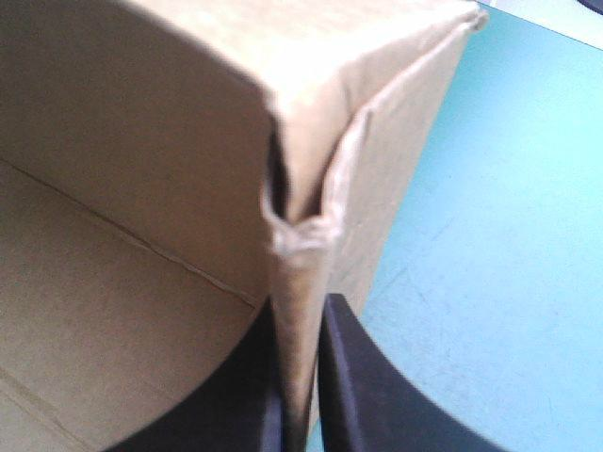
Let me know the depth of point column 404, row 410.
approximately 7.1 cm
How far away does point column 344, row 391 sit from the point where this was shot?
approximately 7.6 cm
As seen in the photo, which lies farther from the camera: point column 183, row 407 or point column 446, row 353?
point column 446, row 353
